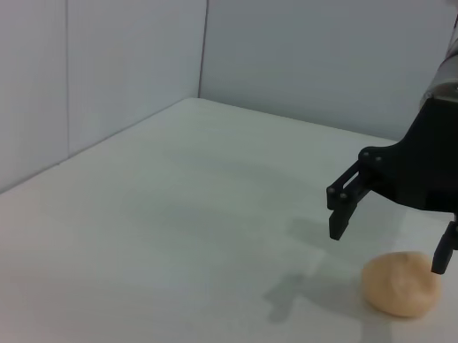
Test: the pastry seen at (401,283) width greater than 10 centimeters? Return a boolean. false
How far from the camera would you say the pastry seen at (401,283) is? approximately 45.0 centimeters
